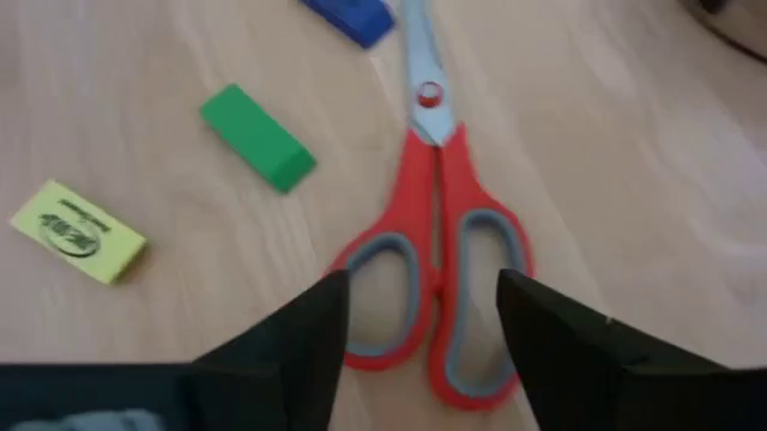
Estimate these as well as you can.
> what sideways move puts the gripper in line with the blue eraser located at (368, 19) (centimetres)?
left 1.9 cm
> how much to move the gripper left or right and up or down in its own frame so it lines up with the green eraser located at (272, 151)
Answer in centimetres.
left 5.4 cm, up 2.7 cm
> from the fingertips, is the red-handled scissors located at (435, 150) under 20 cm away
yes
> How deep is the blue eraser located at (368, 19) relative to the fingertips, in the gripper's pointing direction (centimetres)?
9.4 cm
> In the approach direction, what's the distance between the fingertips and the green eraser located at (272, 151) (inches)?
2.0 in
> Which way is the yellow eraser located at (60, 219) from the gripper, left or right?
left
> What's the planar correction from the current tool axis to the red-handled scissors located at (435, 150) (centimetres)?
right 0.8 cm, up 2.7 cm
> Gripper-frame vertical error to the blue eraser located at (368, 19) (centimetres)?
up 7.7 cm
